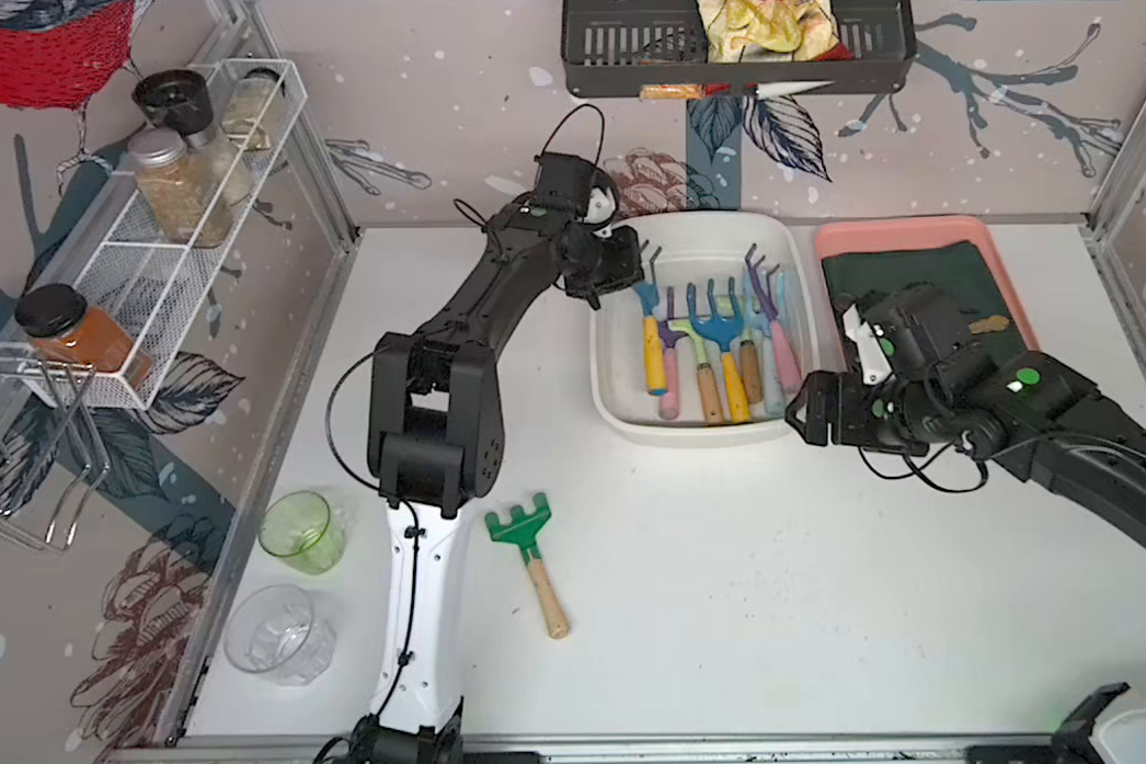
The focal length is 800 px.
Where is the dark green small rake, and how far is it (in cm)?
(523, 527), 92.1 cm
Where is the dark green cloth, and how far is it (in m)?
(925, 281), 1.150 m
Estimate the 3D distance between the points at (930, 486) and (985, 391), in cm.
14.7
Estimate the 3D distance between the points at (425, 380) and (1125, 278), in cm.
106.1
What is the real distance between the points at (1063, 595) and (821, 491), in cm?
27.9
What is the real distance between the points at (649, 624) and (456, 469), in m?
0.35
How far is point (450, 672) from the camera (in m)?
0.67
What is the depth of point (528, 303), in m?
0.74
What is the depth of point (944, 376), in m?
0.60
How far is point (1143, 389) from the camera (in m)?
1.05
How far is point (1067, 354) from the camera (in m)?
1.08
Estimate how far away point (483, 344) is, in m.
0.63
